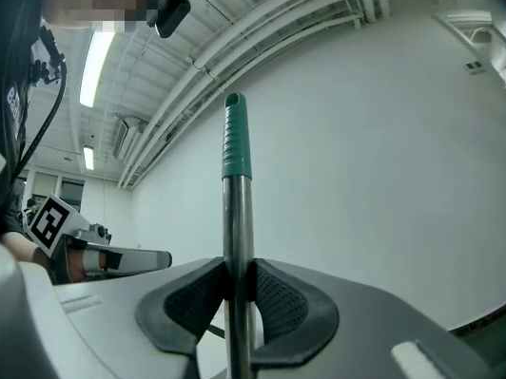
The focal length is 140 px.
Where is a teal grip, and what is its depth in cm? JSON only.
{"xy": [236, 142], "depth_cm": 10.8}
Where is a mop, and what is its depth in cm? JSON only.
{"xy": [238, 227], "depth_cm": 9.6}
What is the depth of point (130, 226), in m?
3.324
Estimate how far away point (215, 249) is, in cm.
117.4
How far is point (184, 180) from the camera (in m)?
1.700
